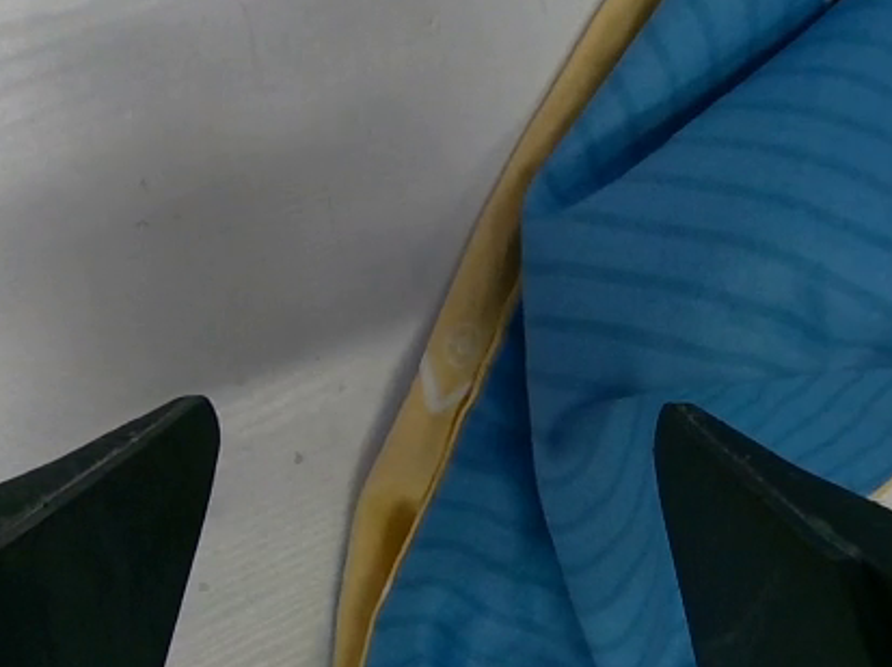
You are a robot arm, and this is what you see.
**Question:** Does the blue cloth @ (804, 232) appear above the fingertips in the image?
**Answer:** yes

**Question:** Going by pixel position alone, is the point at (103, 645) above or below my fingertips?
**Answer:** below

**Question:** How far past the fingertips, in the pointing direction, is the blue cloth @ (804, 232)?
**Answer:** 4.6 centimeters

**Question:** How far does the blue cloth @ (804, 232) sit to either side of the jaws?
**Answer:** 7.7 centimeters right

